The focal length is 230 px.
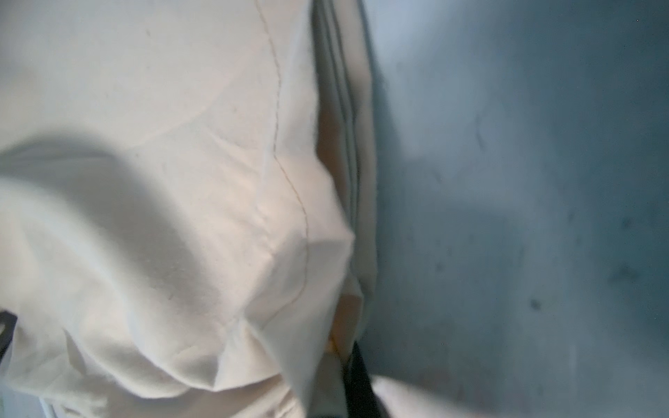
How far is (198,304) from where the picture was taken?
0.11m

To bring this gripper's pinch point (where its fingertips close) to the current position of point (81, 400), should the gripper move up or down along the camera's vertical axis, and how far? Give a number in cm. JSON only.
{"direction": "down", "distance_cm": 6.7}

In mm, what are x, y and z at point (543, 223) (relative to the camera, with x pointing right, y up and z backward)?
(58, -2, -67)

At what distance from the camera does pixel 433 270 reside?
81 millimetres

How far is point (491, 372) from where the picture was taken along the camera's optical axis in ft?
0.26

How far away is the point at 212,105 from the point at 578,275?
13.6 centimetres

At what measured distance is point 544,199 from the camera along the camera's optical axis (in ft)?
0.22

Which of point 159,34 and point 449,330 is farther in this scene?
point 159,34

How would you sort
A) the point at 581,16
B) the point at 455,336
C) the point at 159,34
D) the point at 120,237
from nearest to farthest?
1. the point at 581,16
2. the point at 455,336
3. the point at 159,34
4. the point at 120,237

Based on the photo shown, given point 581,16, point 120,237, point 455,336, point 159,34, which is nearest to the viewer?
point 581,16

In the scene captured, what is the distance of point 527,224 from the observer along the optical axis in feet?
0.22

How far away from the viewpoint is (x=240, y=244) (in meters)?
0.10

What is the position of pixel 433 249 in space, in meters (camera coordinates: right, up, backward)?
(0.032, -0.011, -0.080)

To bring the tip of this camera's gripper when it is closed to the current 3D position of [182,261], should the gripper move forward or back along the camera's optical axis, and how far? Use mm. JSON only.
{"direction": "forward", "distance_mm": 21}

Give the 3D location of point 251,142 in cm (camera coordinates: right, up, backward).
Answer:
(-3.5, 2.7, -9.2)

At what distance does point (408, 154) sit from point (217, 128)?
0.08m

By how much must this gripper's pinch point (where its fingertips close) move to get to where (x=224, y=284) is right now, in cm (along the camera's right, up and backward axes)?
(-5.1, 2.1, -1.3)

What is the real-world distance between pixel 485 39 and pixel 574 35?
20mm

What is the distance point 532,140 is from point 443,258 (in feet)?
0.13

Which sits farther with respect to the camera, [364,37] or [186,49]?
[186,49]

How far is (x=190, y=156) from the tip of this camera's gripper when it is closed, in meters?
0.10

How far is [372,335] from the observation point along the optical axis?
94 millimetres

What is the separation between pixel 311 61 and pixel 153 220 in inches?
4.28

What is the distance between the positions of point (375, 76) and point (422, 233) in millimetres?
51

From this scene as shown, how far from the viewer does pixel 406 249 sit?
0.08m

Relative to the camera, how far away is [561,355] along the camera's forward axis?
6.9cm

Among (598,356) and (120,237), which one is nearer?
(598,356)
